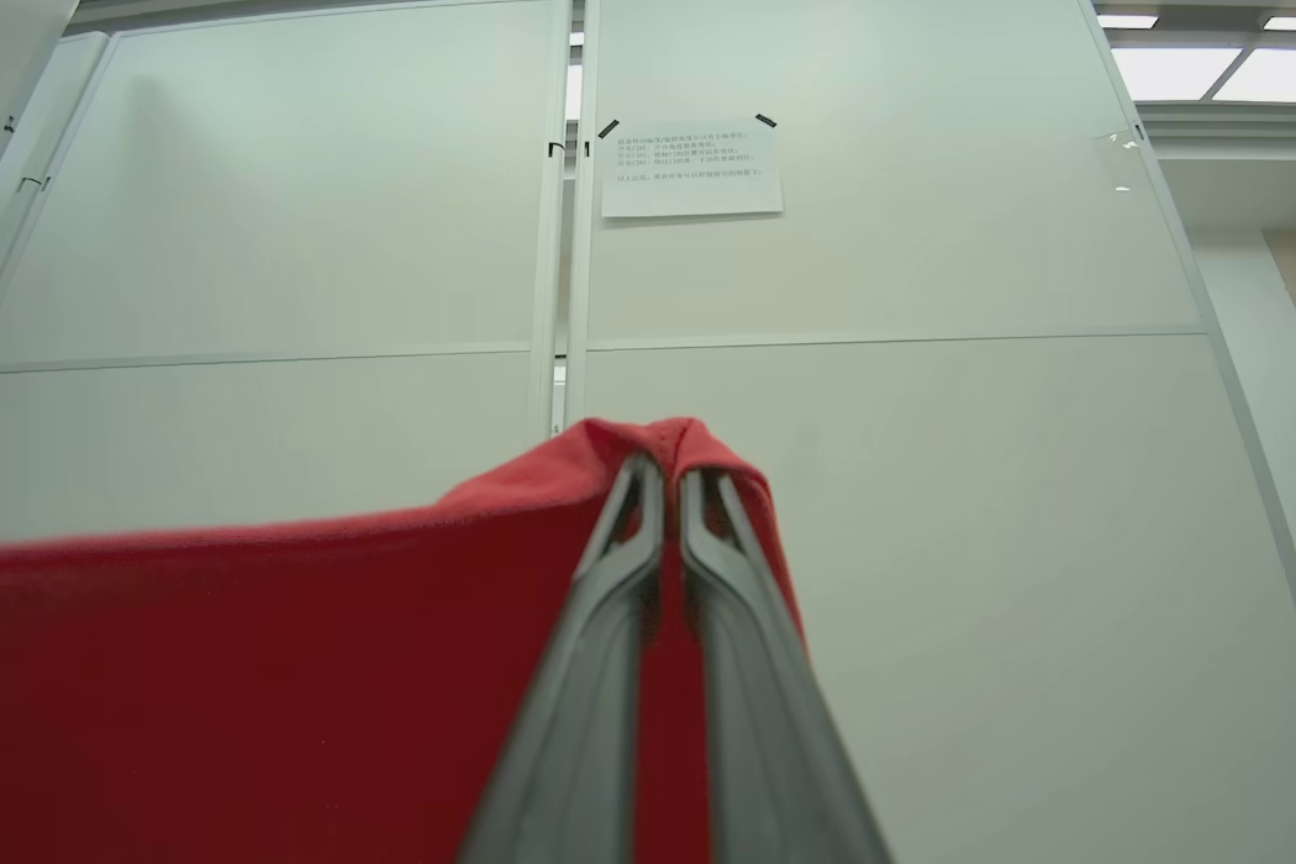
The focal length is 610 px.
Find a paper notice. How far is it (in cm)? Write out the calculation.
Location: (690, 172)
Edges: (601, 168), (777, 167)
Size in pixels = √((777 - 601)² + (168 - 167)²) = 176 px
Actual size ≈ 30.8 cm
Depth = focal length · actual size / size in pixels = 610 · 30.8 / 176 = 106.8 cm
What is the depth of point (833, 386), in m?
0.91
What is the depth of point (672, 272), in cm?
100.0
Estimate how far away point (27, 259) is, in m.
1.06
